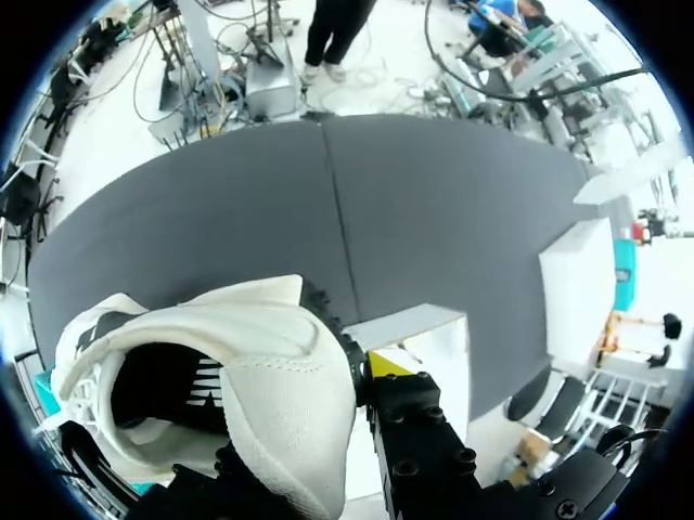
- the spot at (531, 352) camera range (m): 0.424
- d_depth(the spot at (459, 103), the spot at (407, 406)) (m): 1.075
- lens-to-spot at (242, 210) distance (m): 0.311
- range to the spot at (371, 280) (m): 0.345
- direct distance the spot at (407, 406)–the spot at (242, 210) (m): 0.329
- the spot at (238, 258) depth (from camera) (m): 0.309
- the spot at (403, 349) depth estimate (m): 0.251
